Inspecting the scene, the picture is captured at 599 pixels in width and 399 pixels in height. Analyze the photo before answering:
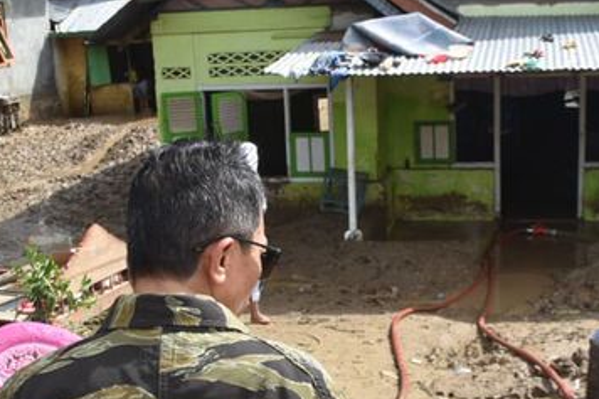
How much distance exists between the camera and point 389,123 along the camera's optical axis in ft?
43.3

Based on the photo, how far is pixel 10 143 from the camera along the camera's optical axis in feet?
65.9

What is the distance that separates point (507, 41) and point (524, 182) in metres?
3.82

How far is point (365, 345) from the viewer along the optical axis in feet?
28.0

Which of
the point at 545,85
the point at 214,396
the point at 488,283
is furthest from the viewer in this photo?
the point at 545,85

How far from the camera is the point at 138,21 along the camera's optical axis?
43.5 ft

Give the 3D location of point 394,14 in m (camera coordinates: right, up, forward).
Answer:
(1.08, 2.09, 11.63)

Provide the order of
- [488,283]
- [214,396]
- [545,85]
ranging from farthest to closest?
1. [545,85]
2. [488,283]
3. [214,396]

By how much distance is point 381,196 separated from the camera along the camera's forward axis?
43.0ft

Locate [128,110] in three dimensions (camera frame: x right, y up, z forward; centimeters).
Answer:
(-392, 204, 2385)

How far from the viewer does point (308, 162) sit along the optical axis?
13437mm

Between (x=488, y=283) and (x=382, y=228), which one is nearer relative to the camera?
(x=488, y=283)

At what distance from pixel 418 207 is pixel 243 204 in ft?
37.1

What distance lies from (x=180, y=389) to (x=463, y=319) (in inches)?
303

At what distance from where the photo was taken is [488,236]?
1196 centimetres

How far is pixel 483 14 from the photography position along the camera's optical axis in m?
13.2

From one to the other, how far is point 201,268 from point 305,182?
1158 centimetres

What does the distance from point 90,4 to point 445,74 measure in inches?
624

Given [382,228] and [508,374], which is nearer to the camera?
[508,374]

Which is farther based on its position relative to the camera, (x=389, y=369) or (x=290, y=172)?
(x=290, y=172)

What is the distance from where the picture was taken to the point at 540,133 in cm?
1555

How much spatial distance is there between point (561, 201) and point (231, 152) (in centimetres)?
1226

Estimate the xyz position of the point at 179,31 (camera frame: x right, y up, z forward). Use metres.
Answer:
(-1.54, 2.15, 13.35)
